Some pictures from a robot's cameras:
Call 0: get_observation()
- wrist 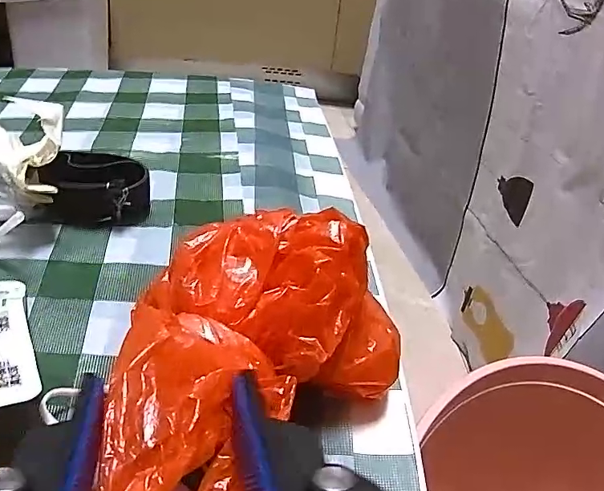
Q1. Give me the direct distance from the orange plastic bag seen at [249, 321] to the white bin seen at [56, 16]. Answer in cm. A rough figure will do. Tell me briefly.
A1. Approximately 86 cm.

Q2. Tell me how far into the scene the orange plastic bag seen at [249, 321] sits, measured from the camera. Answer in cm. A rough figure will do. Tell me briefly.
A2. Close to 14 cm.

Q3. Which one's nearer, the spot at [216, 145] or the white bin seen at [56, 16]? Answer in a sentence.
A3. The nearer one is the spot at [216, 145].

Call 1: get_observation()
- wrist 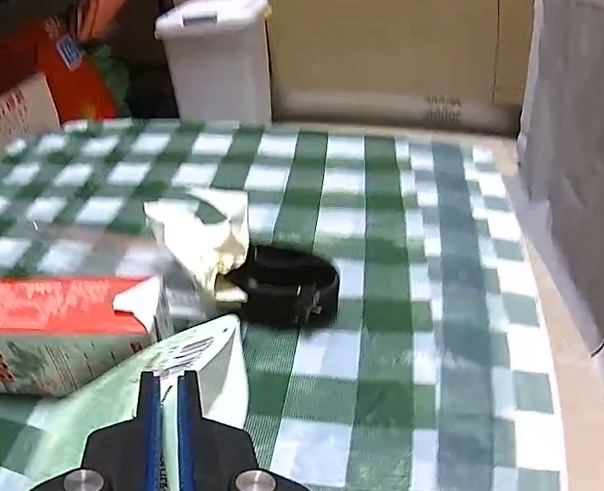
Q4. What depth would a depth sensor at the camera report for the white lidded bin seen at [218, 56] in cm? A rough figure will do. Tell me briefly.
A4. 86 cm.

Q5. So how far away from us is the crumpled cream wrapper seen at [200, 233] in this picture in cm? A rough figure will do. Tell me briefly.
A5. Looks like 25 cm.

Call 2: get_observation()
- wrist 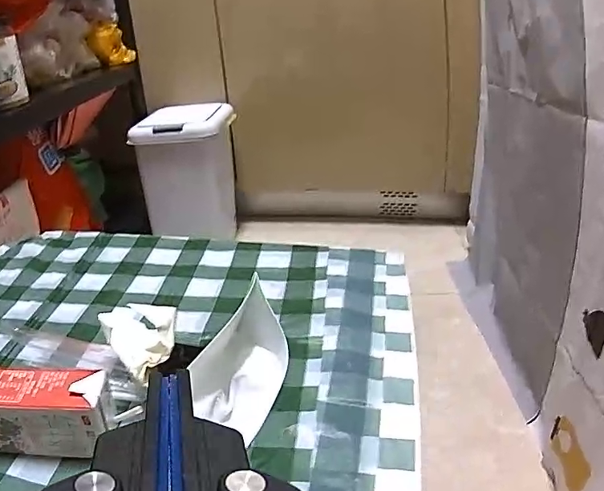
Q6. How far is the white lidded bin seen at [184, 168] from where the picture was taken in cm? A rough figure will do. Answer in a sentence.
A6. It's about 99 cm away.

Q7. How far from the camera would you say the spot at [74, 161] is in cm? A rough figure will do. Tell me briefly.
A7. 97 cm.

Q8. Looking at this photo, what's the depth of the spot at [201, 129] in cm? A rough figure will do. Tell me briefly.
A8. 93 cm from the camera.

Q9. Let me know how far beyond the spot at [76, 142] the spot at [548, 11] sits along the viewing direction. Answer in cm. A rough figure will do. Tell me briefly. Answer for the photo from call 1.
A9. About 34 cm.

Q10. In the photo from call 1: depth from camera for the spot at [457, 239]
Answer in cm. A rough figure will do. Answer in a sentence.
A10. The camera is 32 cm from the spot at [457, 239].

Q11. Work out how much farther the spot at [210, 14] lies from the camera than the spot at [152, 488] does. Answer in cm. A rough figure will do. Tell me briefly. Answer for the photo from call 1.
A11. By about 76 cm.

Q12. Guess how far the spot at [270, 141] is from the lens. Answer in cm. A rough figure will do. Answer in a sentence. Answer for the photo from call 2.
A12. That's 121 cm.

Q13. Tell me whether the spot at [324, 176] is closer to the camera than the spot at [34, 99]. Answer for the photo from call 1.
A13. Yes

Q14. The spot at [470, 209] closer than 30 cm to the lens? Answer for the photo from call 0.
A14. No

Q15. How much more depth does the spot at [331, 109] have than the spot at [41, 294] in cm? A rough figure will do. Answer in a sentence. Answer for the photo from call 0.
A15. It's 104 cm farther away.

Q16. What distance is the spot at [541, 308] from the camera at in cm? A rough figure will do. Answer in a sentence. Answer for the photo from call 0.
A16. It's 51 cm away.

